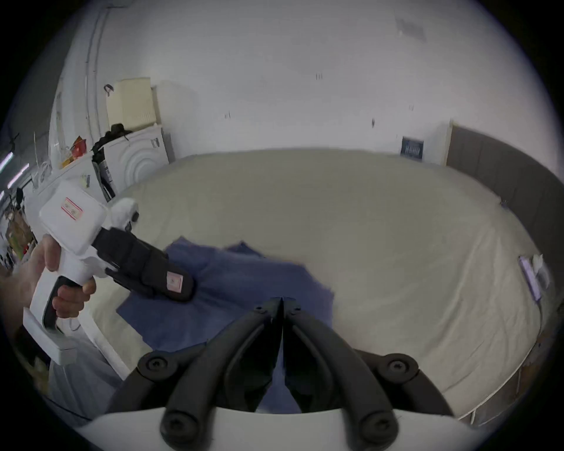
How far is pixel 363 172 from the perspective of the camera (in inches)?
20.28

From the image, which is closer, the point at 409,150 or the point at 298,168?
the point at 298,168

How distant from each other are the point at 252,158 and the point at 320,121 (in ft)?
1.700

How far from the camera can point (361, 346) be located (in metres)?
0.129

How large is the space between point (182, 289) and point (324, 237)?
0.218 meters

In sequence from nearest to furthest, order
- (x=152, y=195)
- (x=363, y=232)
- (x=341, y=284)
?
1. (x=341, y=284)
2. (x=363, y=232)
3. (x=152, y=195)

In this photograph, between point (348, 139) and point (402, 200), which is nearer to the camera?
point (402, 200)

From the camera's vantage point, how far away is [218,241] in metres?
0.272

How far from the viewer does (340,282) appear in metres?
0.197

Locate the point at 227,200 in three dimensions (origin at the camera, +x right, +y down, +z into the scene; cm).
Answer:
(-13.4, -6.3, 39.3)

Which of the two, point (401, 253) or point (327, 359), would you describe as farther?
point (401, 253)

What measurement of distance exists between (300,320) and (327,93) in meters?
1.129

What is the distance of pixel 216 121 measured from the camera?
1.007 m

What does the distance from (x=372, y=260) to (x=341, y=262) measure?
0.050 metres

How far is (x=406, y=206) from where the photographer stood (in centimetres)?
32.5

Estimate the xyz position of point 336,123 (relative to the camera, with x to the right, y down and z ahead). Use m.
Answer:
(0.340, -0.635, 0.876)

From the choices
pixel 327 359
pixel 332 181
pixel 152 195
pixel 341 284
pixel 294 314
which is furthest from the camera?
pixel 152 195

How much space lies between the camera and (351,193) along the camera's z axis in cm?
38.7

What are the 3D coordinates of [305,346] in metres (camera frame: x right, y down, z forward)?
(0.011, 0.053, 0.061)

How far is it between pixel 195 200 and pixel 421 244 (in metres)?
0.526

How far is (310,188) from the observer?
1.366ft

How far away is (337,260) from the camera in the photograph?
0.226m

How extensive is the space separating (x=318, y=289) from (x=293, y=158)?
0.636 meters
